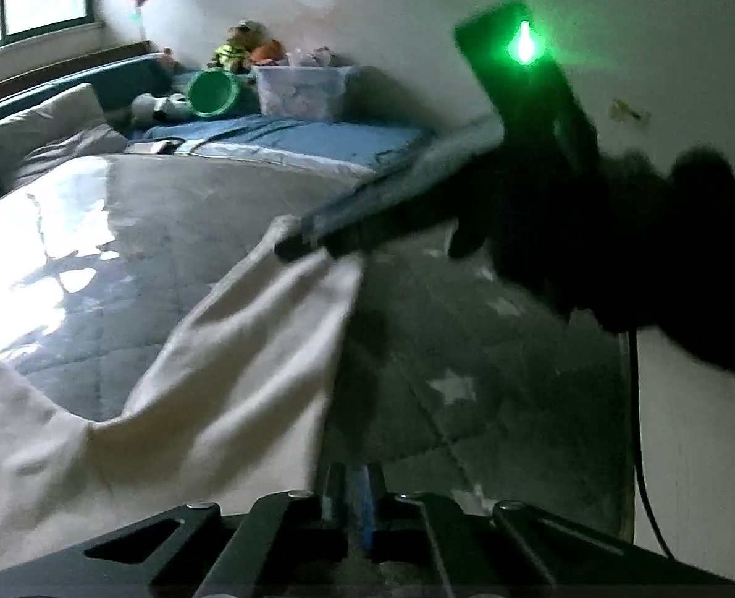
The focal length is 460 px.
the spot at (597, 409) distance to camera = 209 mm
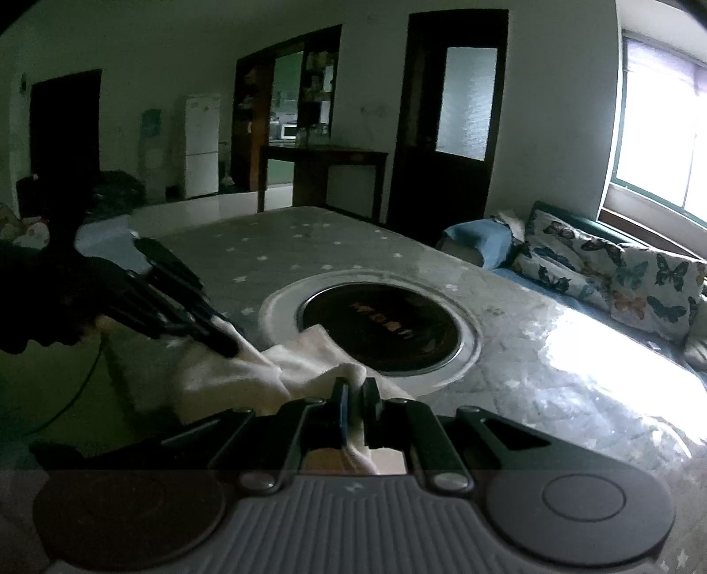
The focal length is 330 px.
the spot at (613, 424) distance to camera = 294 mm
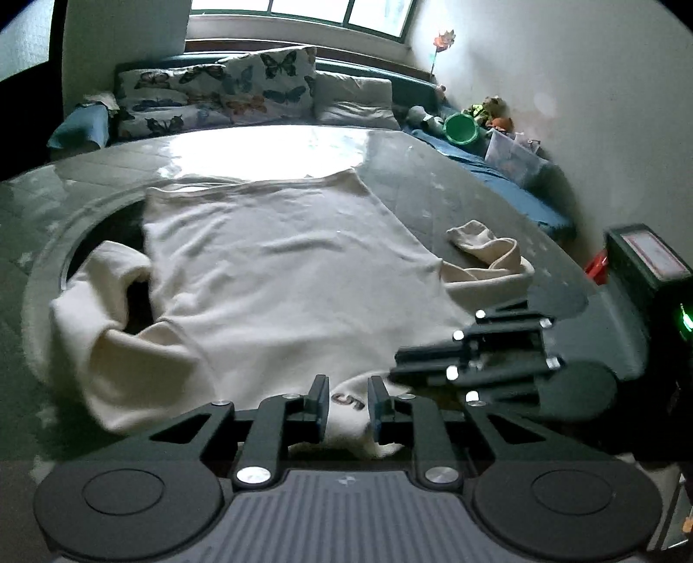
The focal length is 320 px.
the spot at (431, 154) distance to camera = 642 mm
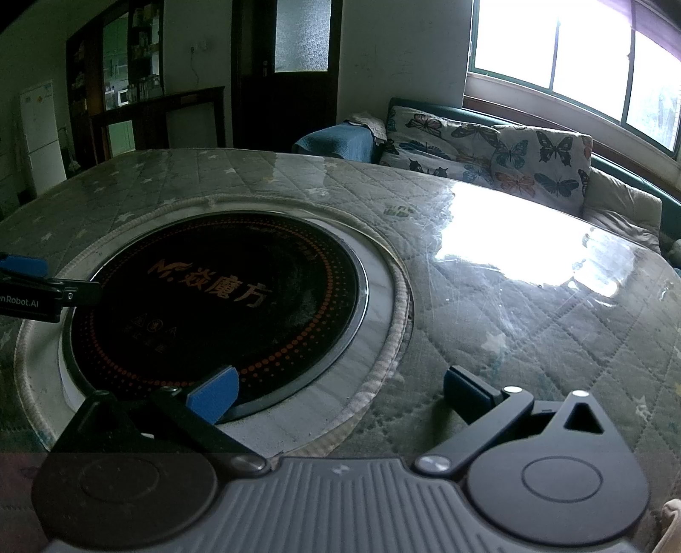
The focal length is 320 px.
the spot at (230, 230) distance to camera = 263 mm
